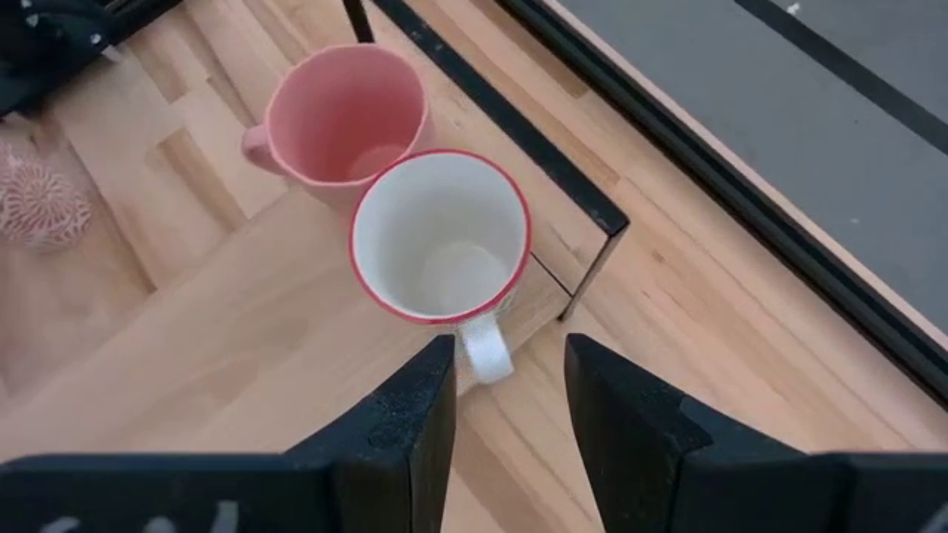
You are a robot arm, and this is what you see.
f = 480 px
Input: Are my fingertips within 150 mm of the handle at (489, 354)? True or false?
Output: True.
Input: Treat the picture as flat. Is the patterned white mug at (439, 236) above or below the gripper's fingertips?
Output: Above.
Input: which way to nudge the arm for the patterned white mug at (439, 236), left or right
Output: left
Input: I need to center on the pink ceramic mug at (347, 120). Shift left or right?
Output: left
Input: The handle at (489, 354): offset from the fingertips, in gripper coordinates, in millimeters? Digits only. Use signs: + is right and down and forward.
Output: [-3, 54, 91]
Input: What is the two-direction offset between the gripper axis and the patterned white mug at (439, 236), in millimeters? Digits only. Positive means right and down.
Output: [-29, 21]
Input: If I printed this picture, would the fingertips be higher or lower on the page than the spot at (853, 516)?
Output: Higher.
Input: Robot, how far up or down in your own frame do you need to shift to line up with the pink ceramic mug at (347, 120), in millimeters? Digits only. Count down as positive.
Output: -39
